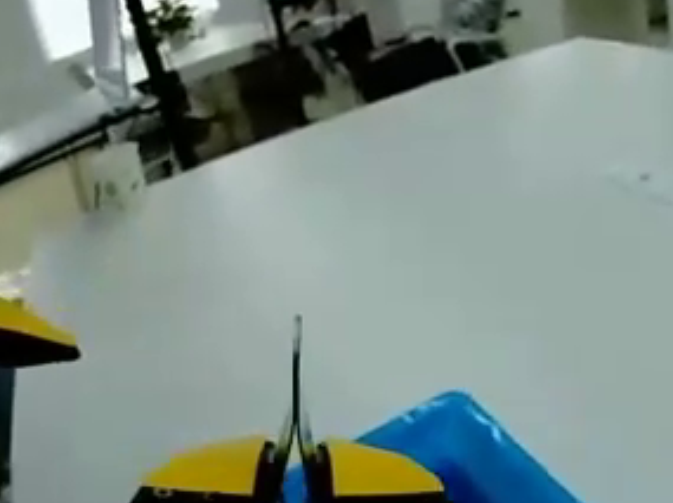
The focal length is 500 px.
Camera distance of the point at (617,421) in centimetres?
23.5

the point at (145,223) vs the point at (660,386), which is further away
point at (145,223)

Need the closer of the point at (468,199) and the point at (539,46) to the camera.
point at (468,199)

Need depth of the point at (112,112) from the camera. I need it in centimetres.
64.7

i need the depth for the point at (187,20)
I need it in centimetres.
260.9

